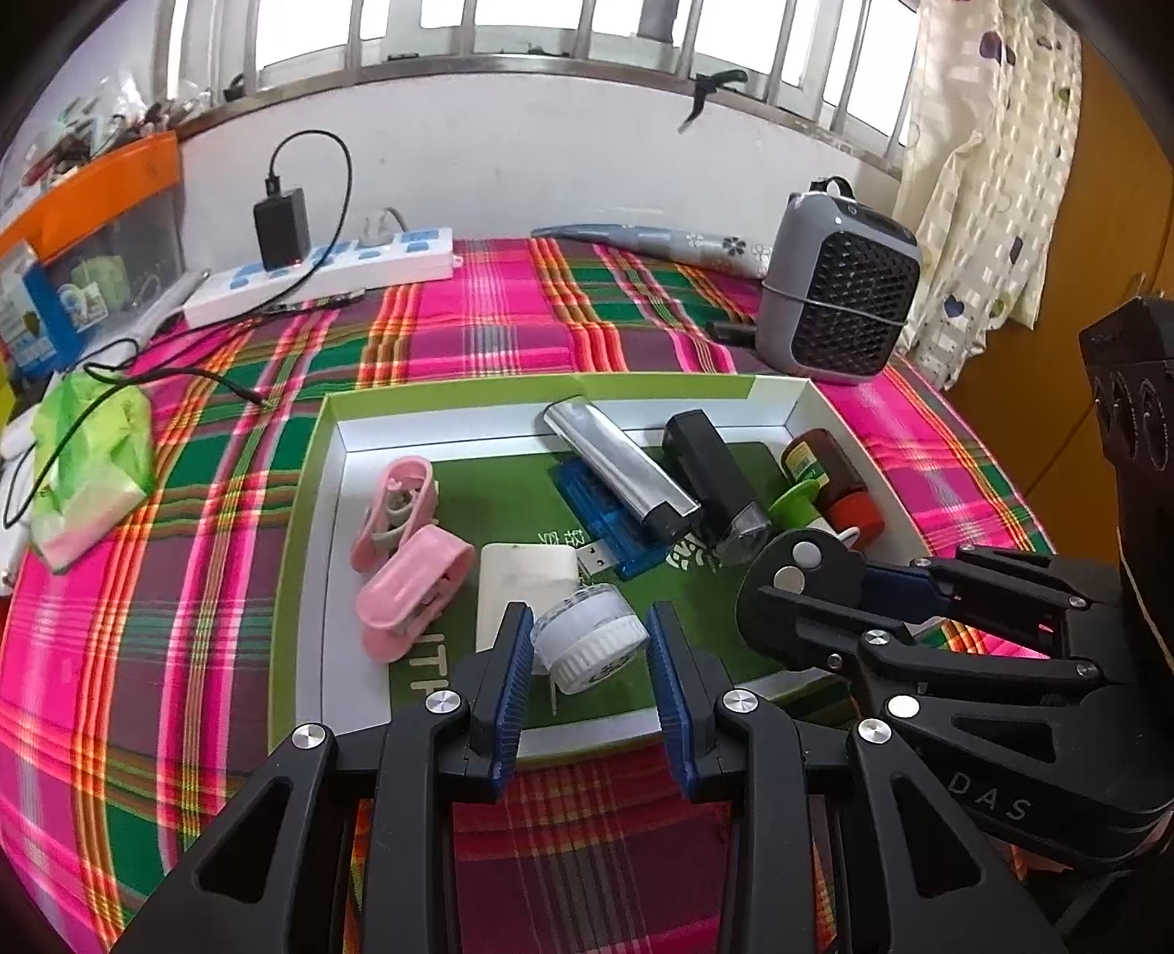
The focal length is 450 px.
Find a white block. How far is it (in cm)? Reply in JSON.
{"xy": [525, 583], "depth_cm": 13.8}
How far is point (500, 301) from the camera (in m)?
0.306
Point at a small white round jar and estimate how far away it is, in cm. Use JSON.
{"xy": [588, 641], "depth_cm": 10.0}
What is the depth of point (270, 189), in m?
0.239
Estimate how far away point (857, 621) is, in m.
0.103
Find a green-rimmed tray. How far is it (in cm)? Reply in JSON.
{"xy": [469, 386], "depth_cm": 17.9}
